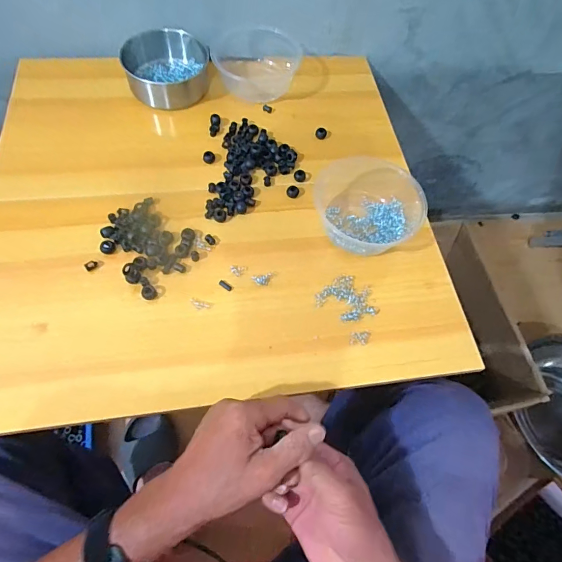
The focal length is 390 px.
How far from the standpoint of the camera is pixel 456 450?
40.8cm

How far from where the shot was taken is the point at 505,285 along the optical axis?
1.090 metres

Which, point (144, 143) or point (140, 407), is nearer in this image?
point (140, 407)

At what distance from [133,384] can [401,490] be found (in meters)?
0.301

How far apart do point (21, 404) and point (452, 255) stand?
877 mm

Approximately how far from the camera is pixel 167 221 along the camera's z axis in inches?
19.58

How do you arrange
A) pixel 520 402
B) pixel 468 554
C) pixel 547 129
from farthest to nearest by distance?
pixel 547 129
pixel 520 402
pixel 468 554

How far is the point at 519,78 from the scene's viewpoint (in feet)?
2.449

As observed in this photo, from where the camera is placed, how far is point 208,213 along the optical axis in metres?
0.508

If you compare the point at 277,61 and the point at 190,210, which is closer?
the point at 190,210

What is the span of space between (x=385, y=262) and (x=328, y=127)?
244 mm

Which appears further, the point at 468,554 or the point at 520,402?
the point at 520,402

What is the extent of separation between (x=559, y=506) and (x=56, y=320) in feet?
3.101

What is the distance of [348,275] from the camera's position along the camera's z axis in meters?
0.493

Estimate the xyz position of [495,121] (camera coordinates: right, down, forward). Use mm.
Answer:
(460, -343, 833)

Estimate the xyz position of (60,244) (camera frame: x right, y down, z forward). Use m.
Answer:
(-0.259, -0.042, 0.456)

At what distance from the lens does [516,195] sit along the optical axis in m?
1.069

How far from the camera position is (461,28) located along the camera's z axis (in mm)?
655

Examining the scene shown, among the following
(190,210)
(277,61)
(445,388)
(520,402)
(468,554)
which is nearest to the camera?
(468,554)

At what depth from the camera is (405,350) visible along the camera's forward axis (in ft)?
1.486

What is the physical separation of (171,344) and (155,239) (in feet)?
0.443

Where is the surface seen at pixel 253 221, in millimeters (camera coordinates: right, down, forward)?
(-36, -78, 515)

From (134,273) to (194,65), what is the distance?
1.209 feet
